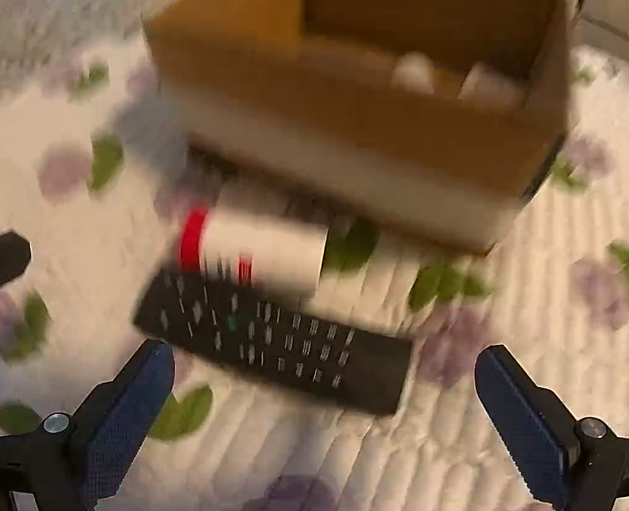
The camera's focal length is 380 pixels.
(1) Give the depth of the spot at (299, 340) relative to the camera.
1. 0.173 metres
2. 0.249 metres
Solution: 1
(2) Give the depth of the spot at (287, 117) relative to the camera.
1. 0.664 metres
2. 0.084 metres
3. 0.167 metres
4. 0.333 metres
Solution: 3
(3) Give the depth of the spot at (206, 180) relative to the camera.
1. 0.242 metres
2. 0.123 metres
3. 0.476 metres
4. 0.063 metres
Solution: 1
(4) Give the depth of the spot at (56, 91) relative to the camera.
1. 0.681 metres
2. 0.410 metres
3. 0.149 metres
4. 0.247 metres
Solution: 4
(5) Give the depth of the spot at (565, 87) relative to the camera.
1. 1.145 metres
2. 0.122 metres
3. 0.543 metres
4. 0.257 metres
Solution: 2
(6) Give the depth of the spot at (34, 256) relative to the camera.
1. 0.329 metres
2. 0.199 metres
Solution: 2
